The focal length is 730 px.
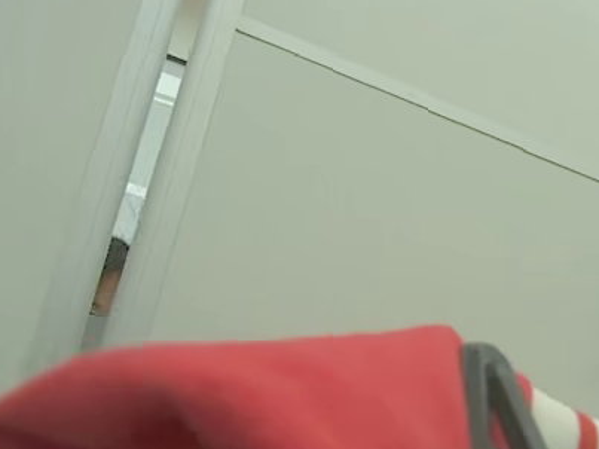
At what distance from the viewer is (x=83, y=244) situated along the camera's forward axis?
691 mm

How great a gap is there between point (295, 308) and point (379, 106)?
25.8cm

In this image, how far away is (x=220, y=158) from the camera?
76.1 cm

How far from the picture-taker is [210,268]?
724 millimetres

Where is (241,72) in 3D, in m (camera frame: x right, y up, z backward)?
(-0.057, 0.156, -0.798)

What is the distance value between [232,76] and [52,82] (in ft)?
0.563

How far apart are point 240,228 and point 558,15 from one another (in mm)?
548

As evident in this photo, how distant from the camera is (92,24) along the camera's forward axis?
2.446 ft

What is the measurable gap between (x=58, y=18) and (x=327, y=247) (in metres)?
0.325

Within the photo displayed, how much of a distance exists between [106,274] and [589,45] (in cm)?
69.9

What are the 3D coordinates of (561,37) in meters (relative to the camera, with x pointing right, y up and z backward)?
(0.350, 0.251, -0.967)

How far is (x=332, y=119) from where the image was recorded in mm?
811

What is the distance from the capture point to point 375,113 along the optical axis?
832mm

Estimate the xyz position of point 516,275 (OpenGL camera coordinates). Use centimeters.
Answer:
(25.2, -5.9, -82.6)

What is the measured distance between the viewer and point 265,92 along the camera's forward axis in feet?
2.616

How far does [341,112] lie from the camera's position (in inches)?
32.22

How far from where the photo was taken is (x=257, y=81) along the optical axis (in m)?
0.799
